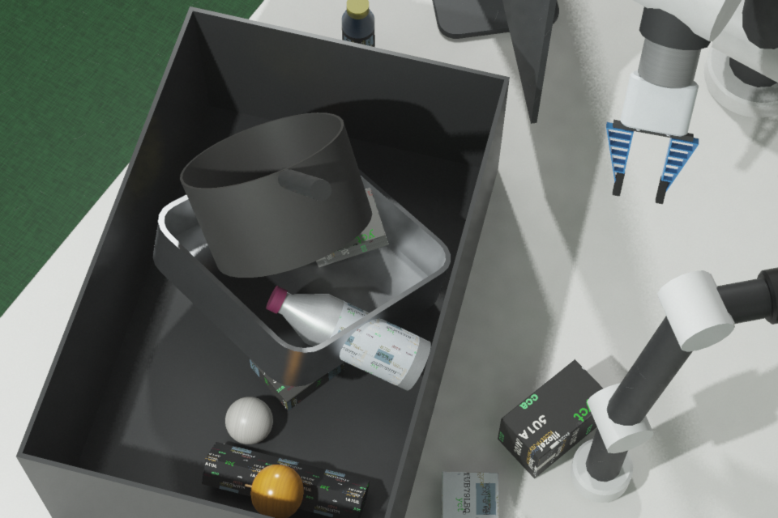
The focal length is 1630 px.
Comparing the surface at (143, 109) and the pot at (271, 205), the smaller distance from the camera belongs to the pot at (271, 205).
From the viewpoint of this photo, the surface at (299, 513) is 192 cm away.
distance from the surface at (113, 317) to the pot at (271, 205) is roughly 28 cm
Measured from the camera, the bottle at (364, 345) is 187 cm away.
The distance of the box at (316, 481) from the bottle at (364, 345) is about 17 cm.
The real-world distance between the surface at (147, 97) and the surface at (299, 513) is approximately 139 cm.
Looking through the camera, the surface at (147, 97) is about 311 cm away.
